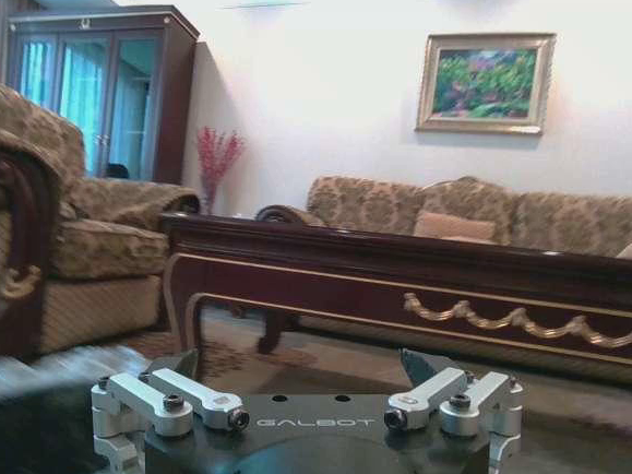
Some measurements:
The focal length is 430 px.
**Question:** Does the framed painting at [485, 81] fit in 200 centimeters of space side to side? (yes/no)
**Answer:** Yes.

